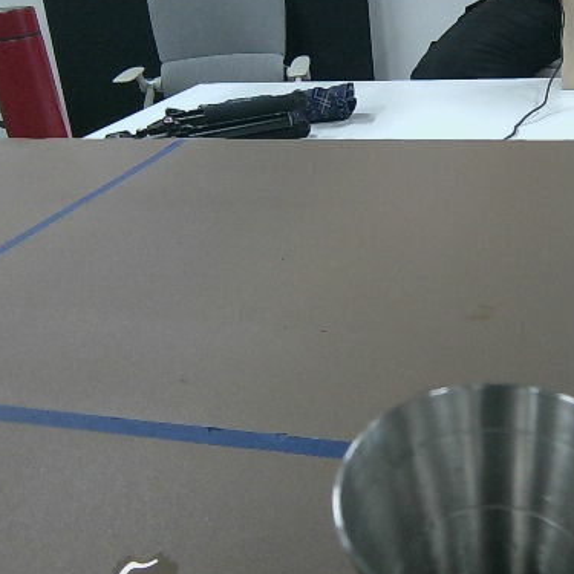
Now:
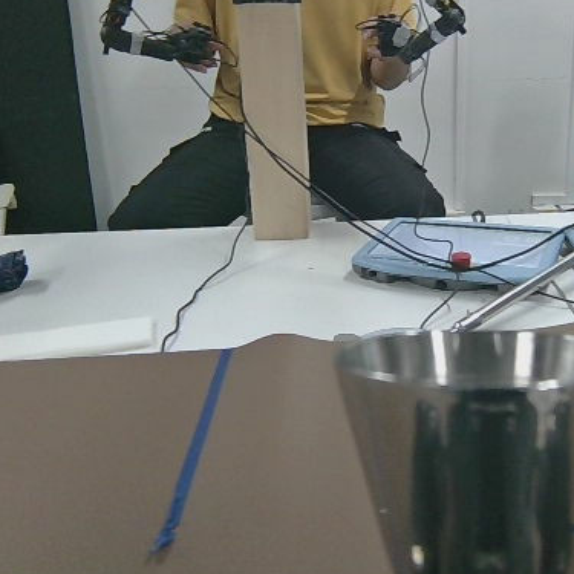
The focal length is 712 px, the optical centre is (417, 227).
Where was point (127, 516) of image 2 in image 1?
[562, 249]
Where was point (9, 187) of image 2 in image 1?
[306, 59]
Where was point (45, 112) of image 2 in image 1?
out of view
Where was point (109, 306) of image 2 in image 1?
[435, 135]
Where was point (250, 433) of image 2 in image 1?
out of view
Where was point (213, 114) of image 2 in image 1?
out of view
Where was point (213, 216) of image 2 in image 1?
[512, 71]
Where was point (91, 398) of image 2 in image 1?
[482, 168]
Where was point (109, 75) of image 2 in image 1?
out of view
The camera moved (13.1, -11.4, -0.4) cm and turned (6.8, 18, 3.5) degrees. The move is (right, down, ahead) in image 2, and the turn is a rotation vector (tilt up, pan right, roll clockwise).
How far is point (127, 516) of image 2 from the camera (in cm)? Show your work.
Match in image 1: (562, 249)
Lens distortion: small
With the camera's turn undone = (562, 249) rotated by (-6.8, -18, -3.5) degrees = (340, 332)
Parallax in x = 340 − 127 = 213 px
Pixels from centre = 340 − 417 = -77 px
Depth = (focal length × move right − pixels from centre × move ahead) / parallax = (712 × 13.1 − (-77) × (-0.4)) / 213 = (9327.2 − 30.8) / 213 = 9296.4 / 213 = 43.6 cm
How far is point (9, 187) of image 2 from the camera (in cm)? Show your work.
Match in image 1: (306, 59)
Lens distortion: small
With the camera's turn undone = (306, 59) rotated by (-6.8, -18, -3.5) degrees = (53, 149)
Parallax in x = 53 − 9 = 44 px
Pixels from centre = 53 − 417 = -364 px
Depth = (focal length × move right − pixels from centre × move ahead) / parallax = (712 × 13.1 − (-364) × (-0.4)) / 44 = (9327.2 − 145.6) / 44 = 9181.6 / 44 = 208.7 cm
